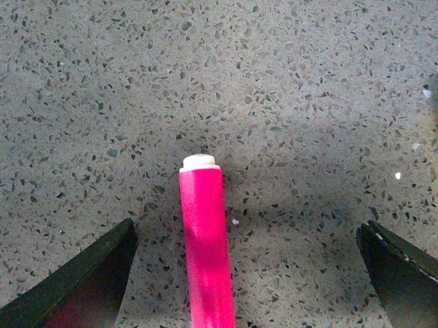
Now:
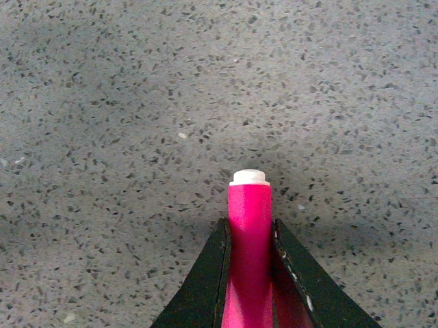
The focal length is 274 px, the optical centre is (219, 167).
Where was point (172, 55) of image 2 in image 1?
[102, 65]
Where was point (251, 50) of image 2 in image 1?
[185, 60]
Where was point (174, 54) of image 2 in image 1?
[104, 64]
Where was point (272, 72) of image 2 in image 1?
[206, 83]
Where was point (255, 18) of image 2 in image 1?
[189, 25]
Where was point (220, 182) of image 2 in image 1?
[153, 198]
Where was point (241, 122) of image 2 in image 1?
[174, 136]
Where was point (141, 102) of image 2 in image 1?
[70, 117]
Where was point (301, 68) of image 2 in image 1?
[236, 78]
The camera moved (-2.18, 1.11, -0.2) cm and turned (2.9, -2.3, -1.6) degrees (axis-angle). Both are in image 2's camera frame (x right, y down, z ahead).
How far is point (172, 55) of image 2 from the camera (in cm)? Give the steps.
Same point in image 1: (102, 65)
Lens distortion: small
Without the rotation = (102, 65) rotated by (-2.9, 2.3, 1.6) degrees = (119, 79)
Disparity in x = 119 - 172 = -53 px
Pixels from centre = 119 - 219 = -100 px
Depth = (focal length * move right - pixels from centre * move ahead) / disparity = (274 * (-2.18) - (-100) * (-0.2)) / (-53) = (-597.32 - 20) / (-53) = -617.32 / (-53) = 11.6 cm
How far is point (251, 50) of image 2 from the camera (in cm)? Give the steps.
Same point in image 1: (185, 60)
Lens distortion: small
Without the rotation = (185, 60) rotated by (-2.9, 2.3, 1.6) degrees = (199, 75)
Disparity in x = 199 - 251 = -52 px
Pixels from centre = 199 - 219 = -20 px
Depth = (focal length * move right - pixels from centre * move ahead) / disparity = (274 * (-2.18) - (-20) * (-0.2)) / (-52) = (-597.32 - 4) / (-52) = -601.32 / (-52) = 11.6 cm
